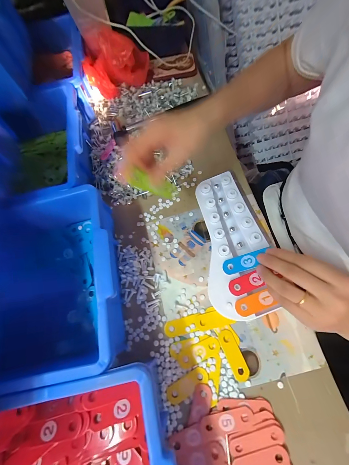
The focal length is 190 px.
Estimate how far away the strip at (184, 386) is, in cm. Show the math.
Edge pixels: (167, 399), (207, 372)
True size ≈ 6.7 cm
Size in pixels = √((207 - 167)² + (399 - 372)²) = 48 px
Depth = focal length · true size / size in pixels = 190 · 6.7 / 48 = 26.5 cm
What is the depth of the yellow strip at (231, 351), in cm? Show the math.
Edge pixels: (224, 328), (244, 382)
True size ≈ 8.2 cm
Size in pixels = √((244 - 224)² + (382 - 328)²) = 58 px
Depth = focal length · true size / size in pixels = 190 · 8.2 / 58 = 26.9 cm
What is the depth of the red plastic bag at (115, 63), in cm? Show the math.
Edge pixels: (109, 26), (109, 99)
True size ≈ 16.4 cm
Size in pixels = 99 - 26 = 73 px
Depth = focal length · true size / size in pixels = 190 · 16.4 / 73 = 42.7 cm
